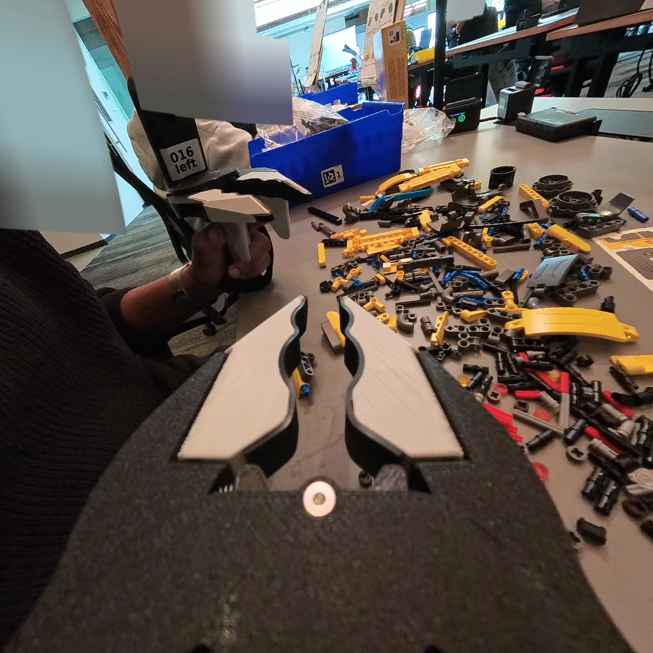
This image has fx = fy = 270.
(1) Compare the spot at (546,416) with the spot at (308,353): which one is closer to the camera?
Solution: I'd say the spot at (546,416).
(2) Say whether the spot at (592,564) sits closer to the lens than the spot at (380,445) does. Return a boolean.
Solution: false
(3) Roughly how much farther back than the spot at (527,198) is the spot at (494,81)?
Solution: Close to 2221 millimetres.
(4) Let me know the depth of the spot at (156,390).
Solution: About 294 millimetres.
